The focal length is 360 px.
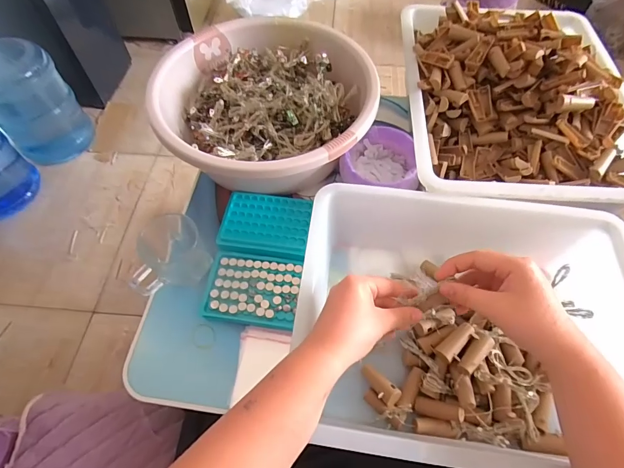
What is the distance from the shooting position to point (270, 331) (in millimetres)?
475

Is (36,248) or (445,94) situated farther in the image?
(36,248)

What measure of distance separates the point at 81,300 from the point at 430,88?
1054 mm

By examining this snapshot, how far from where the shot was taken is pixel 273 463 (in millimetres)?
275

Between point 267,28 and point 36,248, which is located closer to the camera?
point 267,28

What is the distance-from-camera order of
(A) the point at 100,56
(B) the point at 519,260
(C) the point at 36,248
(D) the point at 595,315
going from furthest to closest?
(A) the point at 100,56, (C) the point at 36,248, (D) the point at 595,315, (B) the point at 519,260

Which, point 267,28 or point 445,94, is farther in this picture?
point 267,28

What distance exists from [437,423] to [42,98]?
4.692 feet

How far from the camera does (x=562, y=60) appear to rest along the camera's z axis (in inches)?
19.44

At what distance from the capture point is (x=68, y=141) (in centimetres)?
125.9

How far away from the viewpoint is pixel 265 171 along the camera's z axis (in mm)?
494

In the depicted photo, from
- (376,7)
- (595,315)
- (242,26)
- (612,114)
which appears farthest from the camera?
(376,7)

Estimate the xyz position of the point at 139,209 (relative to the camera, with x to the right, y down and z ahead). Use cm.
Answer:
(-56.9, -8.1, 119.8)

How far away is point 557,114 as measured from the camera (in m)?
0.51

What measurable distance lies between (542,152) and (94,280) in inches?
46.26

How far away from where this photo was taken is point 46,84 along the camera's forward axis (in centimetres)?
113.6

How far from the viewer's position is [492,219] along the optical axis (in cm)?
50.8

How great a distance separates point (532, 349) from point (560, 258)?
22.9 centimetres

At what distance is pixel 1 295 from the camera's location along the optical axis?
1.04m

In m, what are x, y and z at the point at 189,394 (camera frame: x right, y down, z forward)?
(-0.150, 0.197, 0.446)

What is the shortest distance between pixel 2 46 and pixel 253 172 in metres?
1.07

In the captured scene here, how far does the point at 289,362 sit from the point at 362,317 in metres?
0.08

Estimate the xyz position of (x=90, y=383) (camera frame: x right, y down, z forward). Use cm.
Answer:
(-55.5, 37.4, 91.0)
